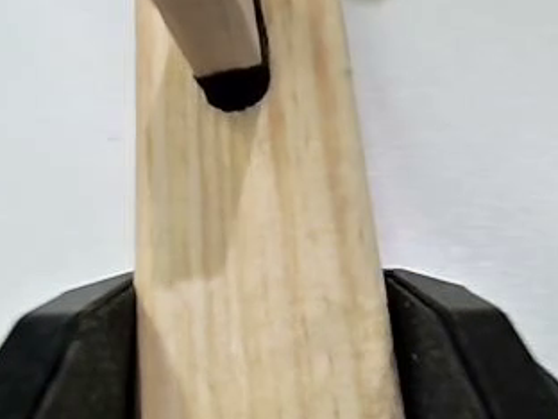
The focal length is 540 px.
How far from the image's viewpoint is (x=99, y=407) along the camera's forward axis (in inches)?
2.83

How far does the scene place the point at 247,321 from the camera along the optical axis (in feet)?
0.274

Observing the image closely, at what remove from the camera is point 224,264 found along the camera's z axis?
8.8 centimetres

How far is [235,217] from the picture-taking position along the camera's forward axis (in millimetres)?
92

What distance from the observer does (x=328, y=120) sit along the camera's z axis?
97 millimetres

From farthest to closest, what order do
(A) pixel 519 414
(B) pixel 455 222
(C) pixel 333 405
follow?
(B) pixel 455 222, (C) pixel 333 405, (A) pixel 519 414

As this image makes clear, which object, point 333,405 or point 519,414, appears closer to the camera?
point 519,414

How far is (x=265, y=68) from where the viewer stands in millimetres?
100

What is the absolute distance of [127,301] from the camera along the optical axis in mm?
86

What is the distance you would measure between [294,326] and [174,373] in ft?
0.065

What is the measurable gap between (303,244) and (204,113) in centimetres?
3.2

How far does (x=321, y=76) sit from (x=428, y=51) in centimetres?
4.3

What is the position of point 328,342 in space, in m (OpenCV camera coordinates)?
(0.007, 0.020, 0.080)

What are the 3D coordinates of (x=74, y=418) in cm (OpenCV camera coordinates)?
(-2.5, 2.6, 6.5)

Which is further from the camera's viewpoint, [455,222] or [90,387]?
[455,222]

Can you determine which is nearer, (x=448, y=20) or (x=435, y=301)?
(x=435, y=301)

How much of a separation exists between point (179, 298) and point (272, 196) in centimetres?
2.3

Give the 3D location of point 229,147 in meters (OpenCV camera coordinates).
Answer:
(-0.009, -0.011, 0.098)

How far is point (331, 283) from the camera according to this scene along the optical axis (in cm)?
8.4

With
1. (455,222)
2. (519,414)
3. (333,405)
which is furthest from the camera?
(455,222)

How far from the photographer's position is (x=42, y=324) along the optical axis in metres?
0.071

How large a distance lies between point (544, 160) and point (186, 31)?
0.247 ft
